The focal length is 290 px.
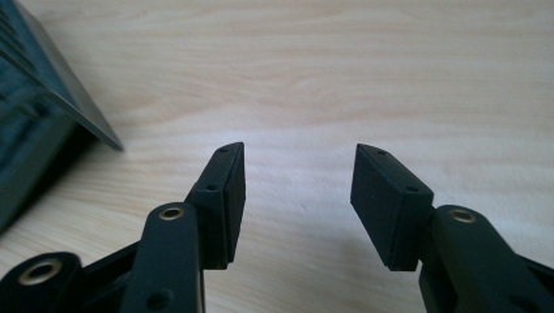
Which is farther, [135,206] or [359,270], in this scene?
[135,206]

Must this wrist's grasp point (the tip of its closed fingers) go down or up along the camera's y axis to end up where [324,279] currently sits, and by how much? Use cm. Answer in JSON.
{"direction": "down", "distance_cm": 4.8}

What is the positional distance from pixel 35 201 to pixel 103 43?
0.480 feet

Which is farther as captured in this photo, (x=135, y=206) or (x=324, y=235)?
(x=135, y=206)

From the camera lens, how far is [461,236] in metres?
0.062

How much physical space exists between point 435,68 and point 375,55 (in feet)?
0.119

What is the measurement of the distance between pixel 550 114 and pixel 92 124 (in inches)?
9.42

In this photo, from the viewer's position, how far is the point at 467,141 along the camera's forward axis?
0.142 m

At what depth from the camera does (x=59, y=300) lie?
0.048 meters

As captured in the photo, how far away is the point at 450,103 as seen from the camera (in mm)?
154

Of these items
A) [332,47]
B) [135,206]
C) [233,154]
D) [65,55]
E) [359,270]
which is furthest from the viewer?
[65,55]

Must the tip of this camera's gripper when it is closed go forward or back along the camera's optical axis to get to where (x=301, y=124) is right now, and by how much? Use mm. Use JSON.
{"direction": "forward", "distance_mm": 53}

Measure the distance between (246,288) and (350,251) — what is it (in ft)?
0.164

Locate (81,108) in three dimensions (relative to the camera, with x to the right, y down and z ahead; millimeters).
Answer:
(-110, -27, 159)

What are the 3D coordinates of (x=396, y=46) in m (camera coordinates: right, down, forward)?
(0.078, -0.071, 0.183)

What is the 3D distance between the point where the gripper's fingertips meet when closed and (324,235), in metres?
0.039

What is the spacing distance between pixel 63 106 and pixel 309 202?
0.439 ft

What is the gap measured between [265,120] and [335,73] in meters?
0.054

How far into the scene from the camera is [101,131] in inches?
6.37

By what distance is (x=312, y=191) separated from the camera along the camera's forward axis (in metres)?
0.144

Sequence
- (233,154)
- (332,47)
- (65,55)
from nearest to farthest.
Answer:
(233,154)
(332,47)
(65,55)

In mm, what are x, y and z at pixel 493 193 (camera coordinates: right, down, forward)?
(98, 17, 127)

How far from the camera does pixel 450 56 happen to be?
0.560ft

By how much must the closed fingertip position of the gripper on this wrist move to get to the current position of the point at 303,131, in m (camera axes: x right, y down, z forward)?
(0.007, -0.021, 0.050)

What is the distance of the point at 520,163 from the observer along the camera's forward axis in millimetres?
132

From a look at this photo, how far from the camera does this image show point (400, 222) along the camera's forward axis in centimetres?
7.5

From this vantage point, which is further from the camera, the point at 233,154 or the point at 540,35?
the point at 540,35
